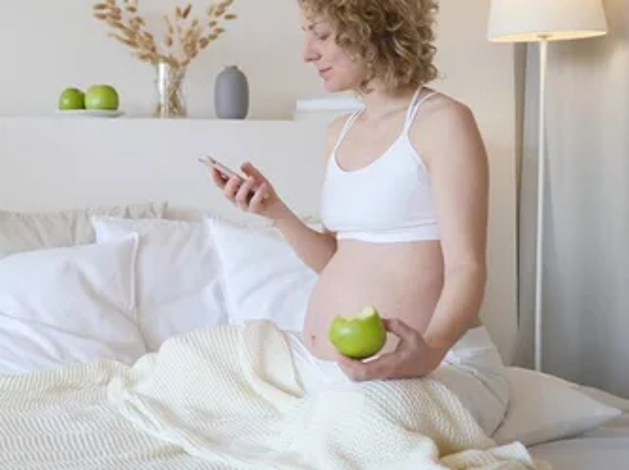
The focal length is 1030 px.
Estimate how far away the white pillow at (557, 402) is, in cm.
178.7
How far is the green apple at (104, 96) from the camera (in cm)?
279.3
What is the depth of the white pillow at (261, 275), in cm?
246.3
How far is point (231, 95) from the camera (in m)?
2.913
